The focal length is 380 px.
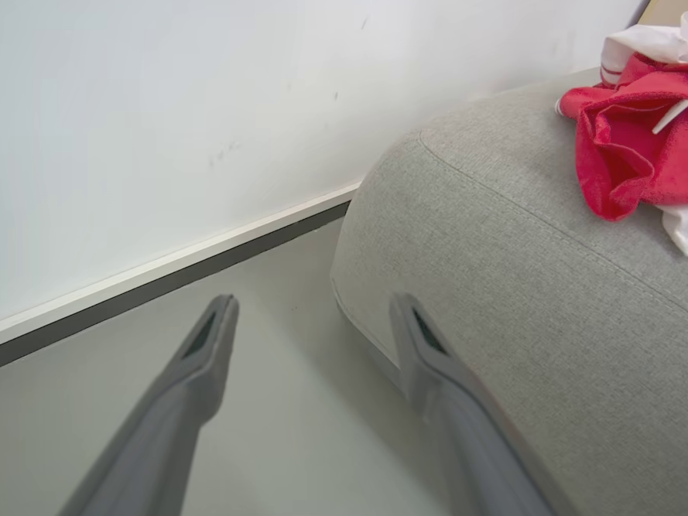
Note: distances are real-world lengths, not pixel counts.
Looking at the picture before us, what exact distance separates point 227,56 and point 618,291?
17.16 inches

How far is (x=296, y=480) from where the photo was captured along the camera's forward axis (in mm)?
422

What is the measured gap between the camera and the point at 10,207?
34.7cm

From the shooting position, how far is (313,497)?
0.414 meters

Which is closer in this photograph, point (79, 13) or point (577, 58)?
point (79, 13)

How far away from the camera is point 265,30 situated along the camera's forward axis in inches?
17.38

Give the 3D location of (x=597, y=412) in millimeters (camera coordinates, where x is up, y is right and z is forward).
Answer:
(-115, 188, 289)

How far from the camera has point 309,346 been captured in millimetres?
557

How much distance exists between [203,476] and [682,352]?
17.54 inches

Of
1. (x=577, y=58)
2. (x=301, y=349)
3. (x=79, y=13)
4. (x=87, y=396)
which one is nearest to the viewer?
(x=79, y=13)

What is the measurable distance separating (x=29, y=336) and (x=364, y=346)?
17.02 inches

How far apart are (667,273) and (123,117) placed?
49.2cm

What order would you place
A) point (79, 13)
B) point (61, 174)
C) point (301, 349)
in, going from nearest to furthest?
point (79, 13), point (61, 174), point (301, 349)

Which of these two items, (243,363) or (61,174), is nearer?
(61,174)

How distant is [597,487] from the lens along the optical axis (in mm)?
306

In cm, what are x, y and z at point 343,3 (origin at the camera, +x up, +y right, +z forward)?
(32.7, -0.2, 49.6)

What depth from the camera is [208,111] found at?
44.7 cm

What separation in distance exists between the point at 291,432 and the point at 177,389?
437 mm

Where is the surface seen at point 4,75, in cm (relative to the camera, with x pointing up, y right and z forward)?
(15.6, -28.7, 28.9)

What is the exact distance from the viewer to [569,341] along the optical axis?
29.1cm

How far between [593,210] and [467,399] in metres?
0.274

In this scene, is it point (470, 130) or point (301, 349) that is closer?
point (470, 130)

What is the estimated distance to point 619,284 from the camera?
0.278 meters
